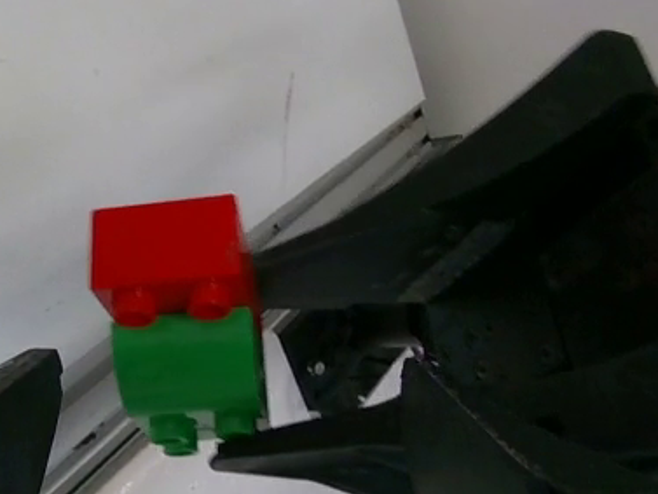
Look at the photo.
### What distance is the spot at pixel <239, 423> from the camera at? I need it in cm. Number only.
16.2

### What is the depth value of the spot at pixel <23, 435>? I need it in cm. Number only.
12.0

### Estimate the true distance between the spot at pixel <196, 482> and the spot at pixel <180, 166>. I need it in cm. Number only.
20.1

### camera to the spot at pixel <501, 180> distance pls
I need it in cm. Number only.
16.9

